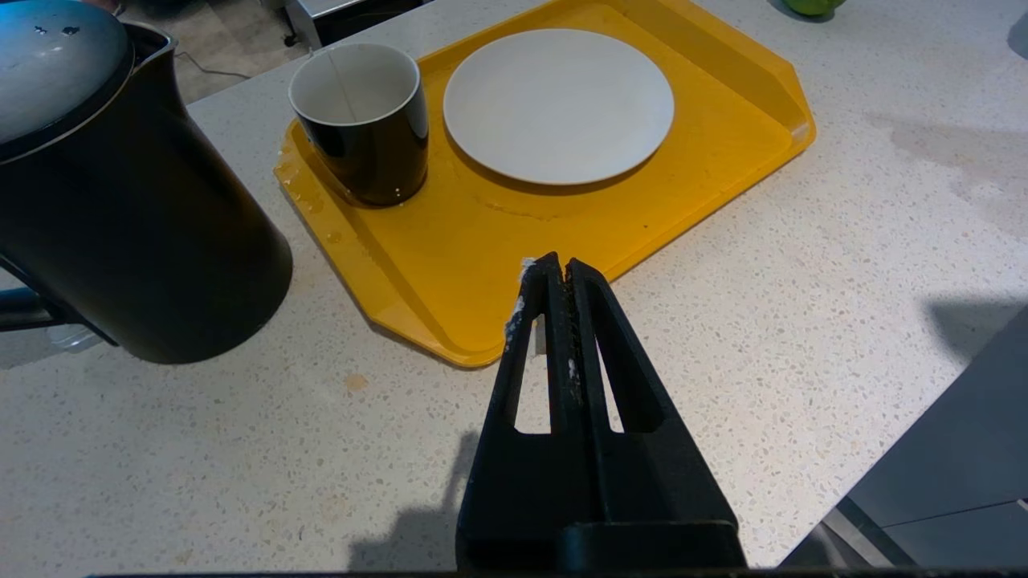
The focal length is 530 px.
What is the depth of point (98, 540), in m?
0.320
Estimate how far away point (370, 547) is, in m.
0.313
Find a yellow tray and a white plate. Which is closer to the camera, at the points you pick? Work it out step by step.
Yellow tray: at (434, 264), depth ≈ 41.2 cm
White plate: at (558, 105), depth ≈ 49.0 cm
Comparison: 41.2 < 49.0
Closer: yellow tray
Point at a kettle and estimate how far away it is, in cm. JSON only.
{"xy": [121, 209], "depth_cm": 27.4}
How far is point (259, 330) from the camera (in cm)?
39.0
